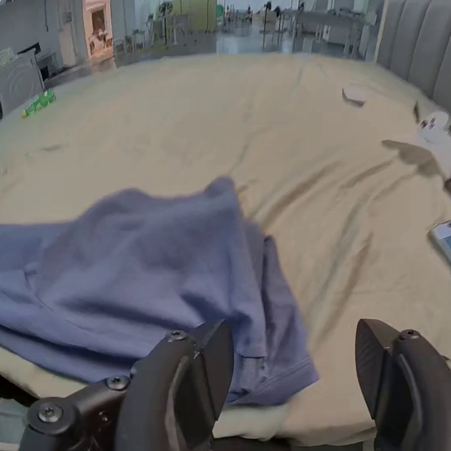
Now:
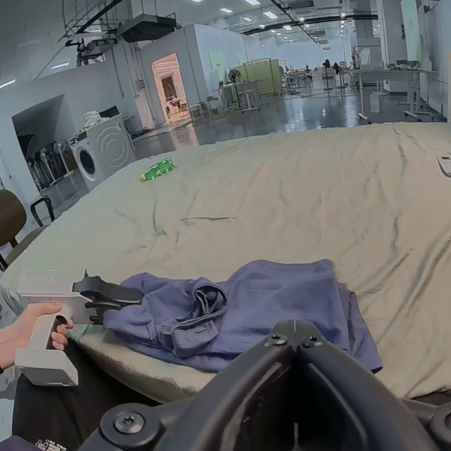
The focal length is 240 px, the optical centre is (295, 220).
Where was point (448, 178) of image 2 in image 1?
[350, 105]
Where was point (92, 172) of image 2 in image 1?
[0, 117]
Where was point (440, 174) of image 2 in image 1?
[340, 100]
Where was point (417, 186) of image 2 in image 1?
[301, 108]
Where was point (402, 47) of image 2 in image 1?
out of view
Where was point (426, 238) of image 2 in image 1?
[284, 167]
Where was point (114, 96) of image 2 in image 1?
[38, 32]
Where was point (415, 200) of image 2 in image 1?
[290, 121]
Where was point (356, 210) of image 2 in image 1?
[203, 129]
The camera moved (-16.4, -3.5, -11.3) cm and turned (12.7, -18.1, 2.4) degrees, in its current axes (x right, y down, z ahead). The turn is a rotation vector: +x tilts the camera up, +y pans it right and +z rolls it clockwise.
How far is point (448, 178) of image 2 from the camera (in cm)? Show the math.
Match in image 1: (350, 105)
Lens distortion: too large to triangulate
Estimated depth ~ 57.0 cm
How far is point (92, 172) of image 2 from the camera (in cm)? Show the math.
Match in image 1: (0, 117)
Lens distortion: too large to triangulate
Estimated depth ~ 221.1 cm
